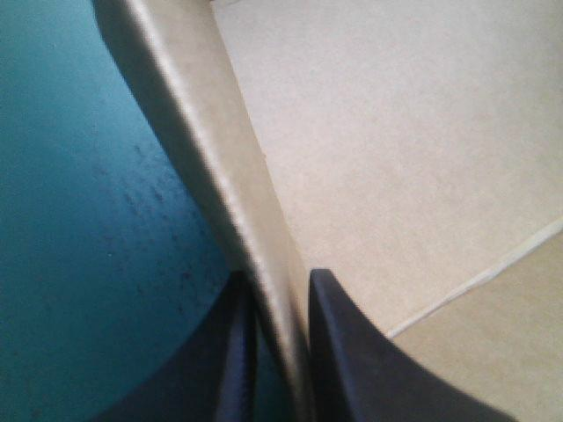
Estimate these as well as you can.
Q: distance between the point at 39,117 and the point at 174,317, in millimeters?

146 millimeters.

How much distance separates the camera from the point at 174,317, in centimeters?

26.7 centimeters.

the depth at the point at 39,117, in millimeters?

264 millimeters.

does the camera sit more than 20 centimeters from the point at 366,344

No.

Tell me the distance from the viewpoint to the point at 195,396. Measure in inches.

2.6 inches.

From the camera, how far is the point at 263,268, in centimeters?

10.4 centimeters.

